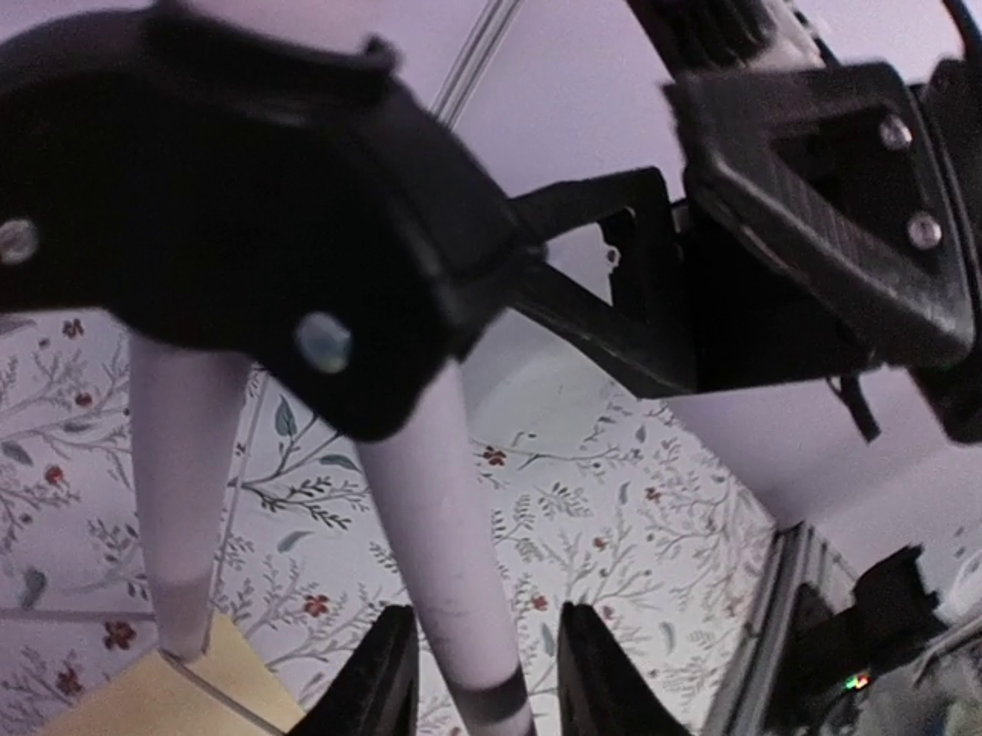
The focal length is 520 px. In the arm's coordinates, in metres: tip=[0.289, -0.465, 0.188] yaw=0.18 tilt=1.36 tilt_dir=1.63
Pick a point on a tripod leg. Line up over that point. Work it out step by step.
Tripod leg: pixel (434, 514)
Where the gripper would land: (300, 731)
Offset right in the image ≈ -0.030 m, ignoring height (the point only appears right of the landing spot because of the viewpoint)
Offset up in the image ≈ -0.008 m, ignoring height (the point only appears above the landing spot because of the viewpoint)
Image right, in the arm's axes = (cos(yaw), sin(yaw)) = (cos(0.18), sin(0.18)) = (0.984, 0.179)
Image up, in the arm's axes = (-sin(yaw), cos(yaw)) = (-0.179, 0.984)
Move = offset right · image right + offset up · image up = -0.030 · (0.984, 0.179) + (-0.008) · (-0.179, 0.984) = (-0.028, -0.013) m
Target = tip + move = (0.289, -0.465) + (-0.028, -0.013) = (0.261, -0.478) m
Length of the move = √((-0.028)² + (-0.013)²) = 0.031 m
Already lined up (within 0.02 m)? 0.031 ≥ 0.02, so no
